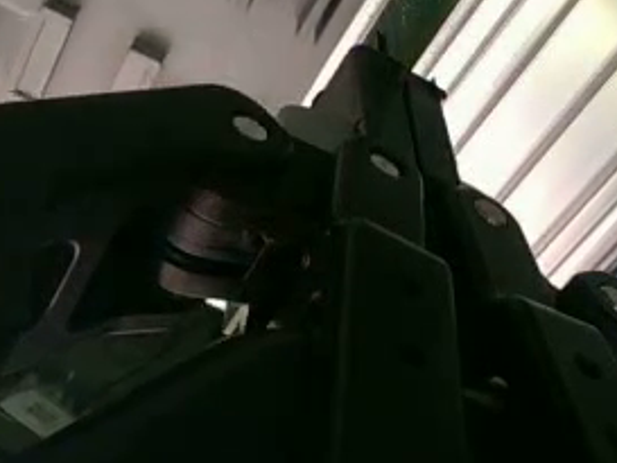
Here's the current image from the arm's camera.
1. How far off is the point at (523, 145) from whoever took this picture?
Roughly 47.7 cm.
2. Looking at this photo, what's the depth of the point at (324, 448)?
Around 7.3 cm.
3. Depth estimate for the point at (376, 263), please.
About 9.7 cm.
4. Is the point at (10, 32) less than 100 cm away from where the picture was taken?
Yes
